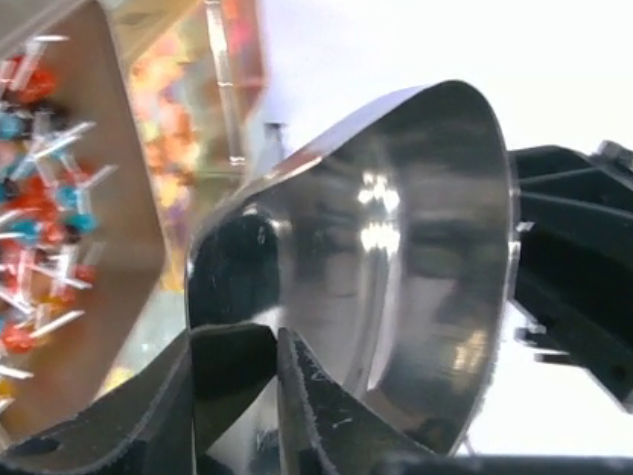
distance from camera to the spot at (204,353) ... 0.12 m
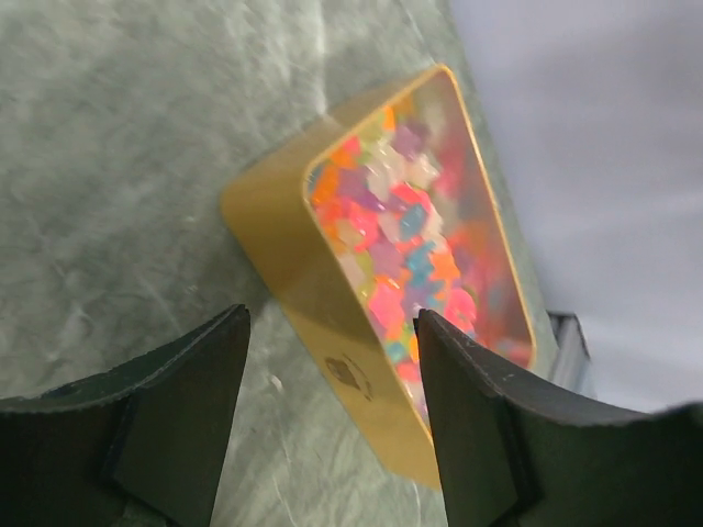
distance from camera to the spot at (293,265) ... 0.16 m
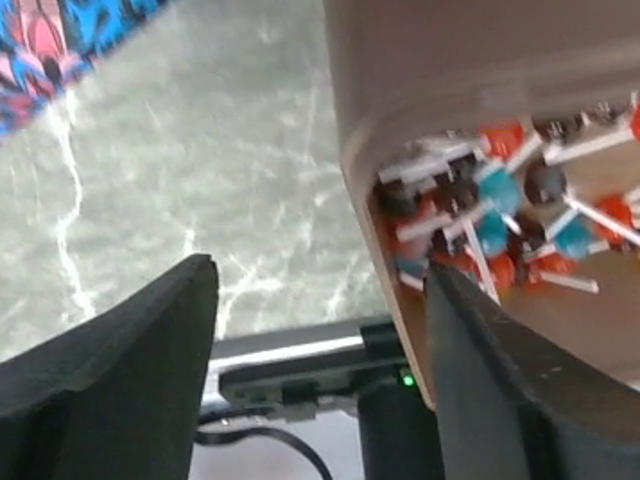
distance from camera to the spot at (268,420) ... 0.43 m
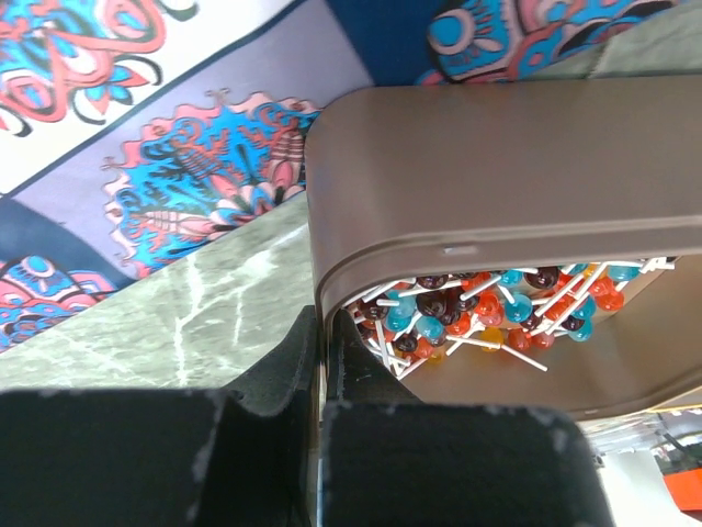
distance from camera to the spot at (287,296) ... 0.21 m
